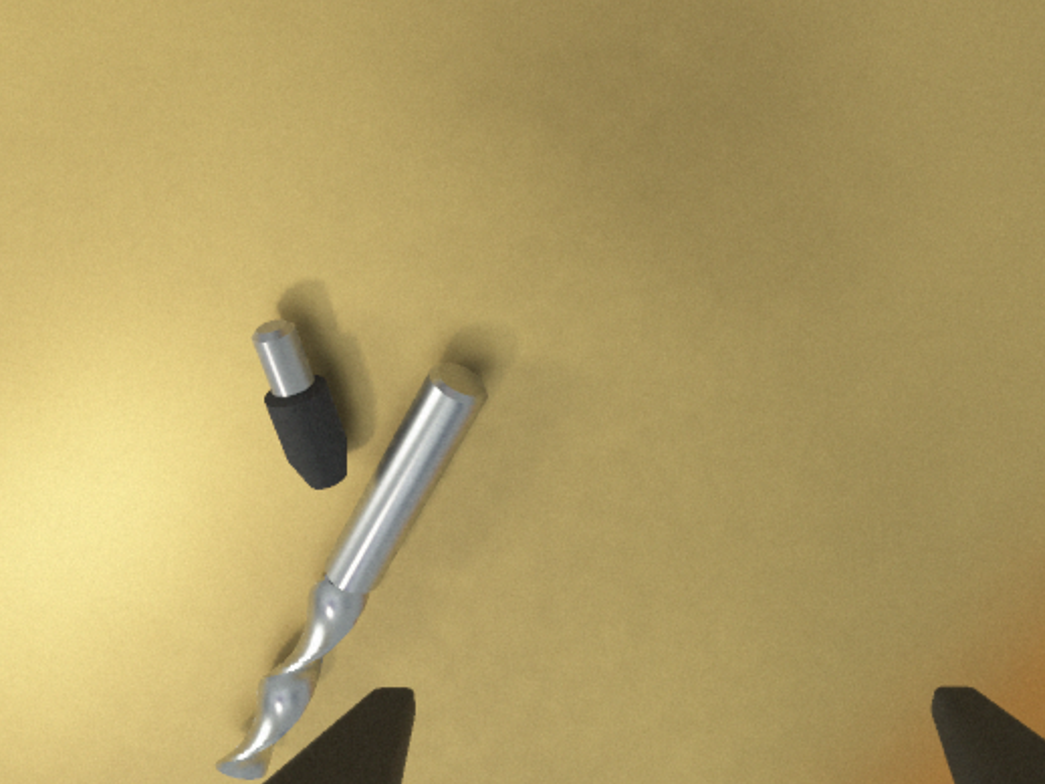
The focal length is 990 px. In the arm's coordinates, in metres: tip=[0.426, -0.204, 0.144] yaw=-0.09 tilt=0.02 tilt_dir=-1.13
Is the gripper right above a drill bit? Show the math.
Drill bit: pixel (364, 553)
Spot straight below the gripper: (646, 376)
Gap right in the picture: about -0.057 m
Gap up in the picture: about -0.034 m
Picture right, in the arm's axes = (cos(yaw), sin(yaw)) = (cos(-0.09), sin(-0.09)) = (0.996, -0.090)
Picture up, in the arm's axes = (-sin(yaw), cos(yaw)) = (0.090, 0.996)
Move = gap right * picture right + gap up * picture up = -0.057 * (0.996, -0.090) + (-0.034) * (0.090, 0.996) = (-0.060, -0.029) m
Goal = tip + move = (0.426, -0.204) + (-0.060, -0.029) = (0.366, -0.233) m
Distance to move = sqrt((-0.060)^2 + (-0.029)^2) = 0.067 m
Lined up (within 0.02 m)? 0.067 >= 0.02, so no
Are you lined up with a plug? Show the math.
Plug: pixel (301, 408)
Spot straight below the gripper: (646, 376)
Gap right in the picture: about -0.065 m
Gap up in the picture: about -0.001 m
Picture right, in the arm's axes = (cos(yaw), sin(yaw)) = (cos(-0.09), sin(-0.09)) = (0.996, -0.090)
Picture up, in the arm's axes = (-sin(yaw), cos(yaw)) = (0.090, 0.996)
Move = gap right * picture right + gap up * picture up = -0.065 * (0.996, -0.090) + (-0.001) * (0.090, 0.996) = (-0.065, 0.005) m
Goal = tip + move = (0.426, -0.204) + (-0.065, 0.005) = (0.361, -0.199) m
Distance to move = sqrt((-0.065)^2 + 0.005^2) = 0.065 m
Lined up (within 0.02 m)? 0.065 >= 0.02, so no
